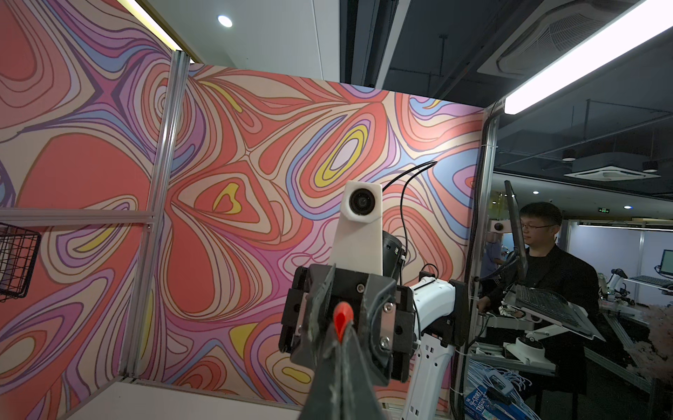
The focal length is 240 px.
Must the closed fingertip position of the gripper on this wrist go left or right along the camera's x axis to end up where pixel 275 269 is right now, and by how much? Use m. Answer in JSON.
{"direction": "left", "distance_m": 0.199}

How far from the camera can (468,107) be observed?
762 millimetres

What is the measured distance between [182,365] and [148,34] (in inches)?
36.70

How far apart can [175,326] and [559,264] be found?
175.9cm

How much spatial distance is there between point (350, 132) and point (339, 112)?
0.071m

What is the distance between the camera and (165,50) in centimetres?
72.8

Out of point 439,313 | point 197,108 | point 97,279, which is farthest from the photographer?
point 197,108

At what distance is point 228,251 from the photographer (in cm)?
75.0

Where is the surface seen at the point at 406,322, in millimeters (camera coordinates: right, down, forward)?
(51, 82, 176)

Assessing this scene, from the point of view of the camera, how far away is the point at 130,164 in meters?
0.657

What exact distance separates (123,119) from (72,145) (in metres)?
0.142

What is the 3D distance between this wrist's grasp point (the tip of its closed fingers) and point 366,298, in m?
0.063

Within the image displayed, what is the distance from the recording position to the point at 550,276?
1227 millimetres

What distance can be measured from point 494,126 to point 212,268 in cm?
98.8

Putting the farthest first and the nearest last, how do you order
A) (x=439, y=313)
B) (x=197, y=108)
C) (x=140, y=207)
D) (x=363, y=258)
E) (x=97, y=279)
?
(x=197, y=108) → (x=140, y=207) → (x=97, y=279) → (x=439, y=313) → (x=363, y=258)

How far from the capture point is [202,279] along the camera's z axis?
2.453 feet

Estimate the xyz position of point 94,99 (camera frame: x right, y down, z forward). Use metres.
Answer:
(-0.571, -0.235, 0.548)

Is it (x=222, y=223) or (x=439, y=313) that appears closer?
(x=439, y=313)

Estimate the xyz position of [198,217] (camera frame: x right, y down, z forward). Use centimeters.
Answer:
(-44.8, 3.4, 75.5)

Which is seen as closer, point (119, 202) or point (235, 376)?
point (119, 202)

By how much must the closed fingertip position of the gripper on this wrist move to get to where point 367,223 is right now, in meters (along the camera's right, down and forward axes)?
(0.026, -0.037, 0.109)

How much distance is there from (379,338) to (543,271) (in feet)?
5.108

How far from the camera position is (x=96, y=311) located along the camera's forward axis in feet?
2.041

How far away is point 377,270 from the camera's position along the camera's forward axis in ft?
0.655

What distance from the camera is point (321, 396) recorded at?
64 mm

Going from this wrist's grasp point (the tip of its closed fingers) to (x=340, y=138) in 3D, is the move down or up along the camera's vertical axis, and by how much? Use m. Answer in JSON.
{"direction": "up", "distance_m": 0.256}
